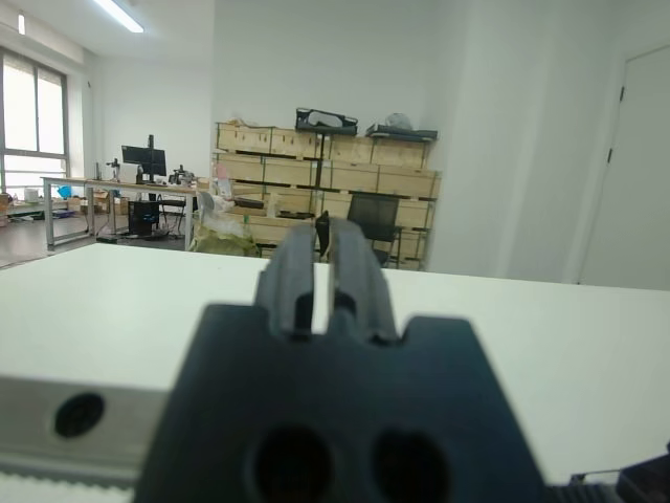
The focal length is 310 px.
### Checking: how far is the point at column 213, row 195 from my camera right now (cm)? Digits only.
238

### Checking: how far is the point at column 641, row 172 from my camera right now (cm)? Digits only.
164

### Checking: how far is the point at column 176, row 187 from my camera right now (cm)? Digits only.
306

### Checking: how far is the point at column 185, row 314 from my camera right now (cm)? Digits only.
40

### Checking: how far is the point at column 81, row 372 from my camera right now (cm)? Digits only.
26

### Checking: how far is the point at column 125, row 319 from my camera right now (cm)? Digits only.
37

